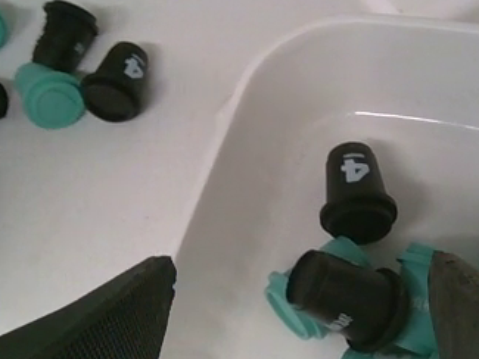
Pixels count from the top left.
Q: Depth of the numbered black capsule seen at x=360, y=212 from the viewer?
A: 26.7 centimetres
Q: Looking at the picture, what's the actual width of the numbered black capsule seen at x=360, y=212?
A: 3.0 centimetres
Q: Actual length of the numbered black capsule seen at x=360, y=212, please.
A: 4.7 centimetres
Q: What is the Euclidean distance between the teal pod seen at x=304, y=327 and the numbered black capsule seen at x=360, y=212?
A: 5.8 centimetres
